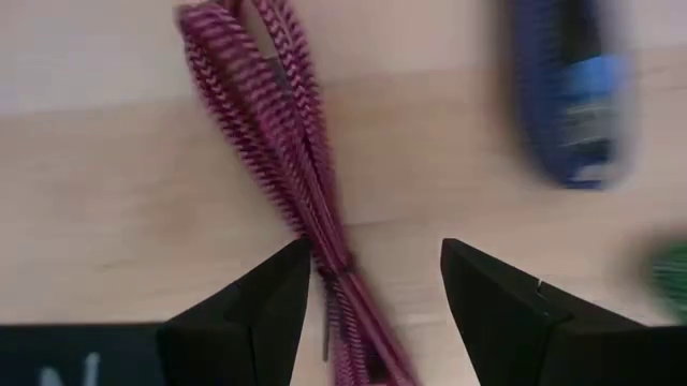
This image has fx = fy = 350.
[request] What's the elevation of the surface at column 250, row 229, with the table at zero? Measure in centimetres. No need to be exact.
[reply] About 0 cm
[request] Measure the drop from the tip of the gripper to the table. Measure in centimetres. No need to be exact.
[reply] About 2 cm
